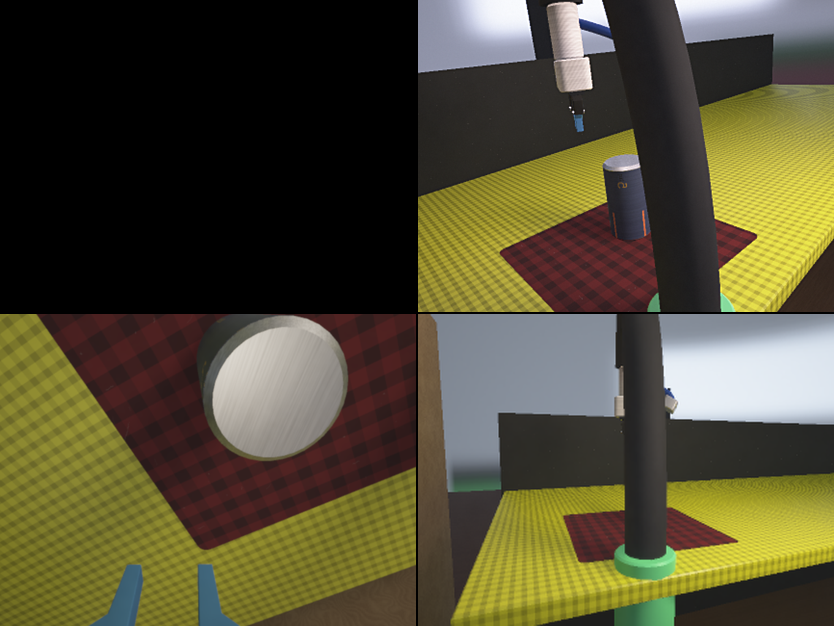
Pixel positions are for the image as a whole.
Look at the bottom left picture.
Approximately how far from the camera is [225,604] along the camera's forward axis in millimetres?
385

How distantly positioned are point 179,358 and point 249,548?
0.727 feet

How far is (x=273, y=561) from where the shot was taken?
1.156 ft

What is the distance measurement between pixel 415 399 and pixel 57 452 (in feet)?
1.076

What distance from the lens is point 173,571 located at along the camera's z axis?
1.153ft

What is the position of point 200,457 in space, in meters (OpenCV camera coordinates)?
(-0.007, -0.012, 0.279)

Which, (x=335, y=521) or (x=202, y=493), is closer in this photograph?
(x=202, y=493)

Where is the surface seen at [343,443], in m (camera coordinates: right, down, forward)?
(0.129, -0.025, 0.281)

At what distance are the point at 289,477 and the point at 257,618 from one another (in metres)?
0.225

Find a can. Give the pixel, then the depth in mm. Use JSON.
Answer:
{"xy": [270, 383], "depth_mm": 127}

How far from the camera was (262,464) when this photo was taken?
28.6 centimetres

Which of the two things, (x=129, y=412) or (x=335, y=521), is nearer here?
(x=129, y=412)

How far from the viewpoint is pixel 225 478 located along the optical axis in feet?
0.957

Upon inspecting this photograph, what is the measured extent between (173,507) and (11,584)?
9.08 inches

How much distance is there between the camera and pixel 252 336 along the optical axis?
11.8cm

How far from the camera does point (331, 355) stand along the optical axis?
12.3cm

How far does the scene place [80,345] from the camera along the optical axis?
8.84 inches

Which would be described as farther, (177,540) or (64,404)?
(177,540)
